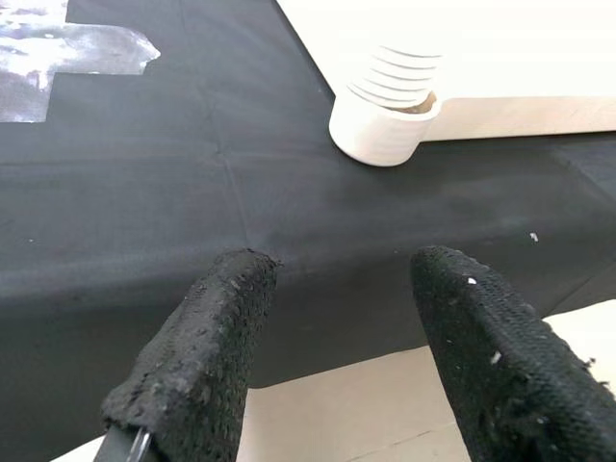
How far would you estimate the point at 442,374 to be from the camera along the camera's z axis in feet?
0.267

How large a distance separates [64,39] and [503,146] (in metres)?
0.302

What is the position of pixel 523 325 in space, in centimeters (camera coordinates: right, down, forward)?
(3.5, 1.6, 6.4)

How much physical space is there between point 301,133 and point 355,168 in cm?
4.0

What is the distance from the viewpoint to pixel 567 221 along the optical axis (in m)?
0.249

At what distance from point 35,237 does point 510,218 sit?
0.811 feet

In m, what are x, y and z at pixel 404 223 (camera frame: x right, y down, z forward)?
(0.050, -0.004, 0.213)

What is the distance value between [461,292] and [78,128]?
206 mm

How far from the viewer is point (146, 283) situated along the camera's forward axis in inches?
6.51

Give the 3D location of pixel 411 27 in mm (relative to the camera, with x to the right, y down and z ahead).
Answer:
(46, -94, 179)

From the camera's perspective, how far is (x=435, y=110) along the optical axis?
0.688 feet

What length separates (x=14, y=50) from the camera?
0.225 meters

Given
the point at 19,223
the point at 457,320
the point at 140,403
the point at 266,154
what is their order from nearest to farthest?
1. the point at 140,403
2. the point at 457,320
3. the point at 19,223
4. the point at 266,154

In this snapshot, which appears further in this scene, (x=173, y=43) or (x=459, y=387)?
(x=173, y=43)

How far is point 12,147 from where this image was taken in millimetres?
185

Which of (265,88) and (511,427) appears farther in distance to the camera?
(265,88)

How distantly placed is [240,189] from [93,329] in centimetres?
9.2

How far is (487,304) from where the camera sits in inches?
2.73

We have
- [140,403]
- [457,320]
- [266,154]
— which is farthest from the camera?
[266,154]

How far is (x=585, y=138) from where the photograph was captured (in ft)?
1.053

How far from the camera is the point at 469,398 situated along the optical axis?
0.229 feet

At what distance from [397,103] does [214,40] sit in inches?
6.11
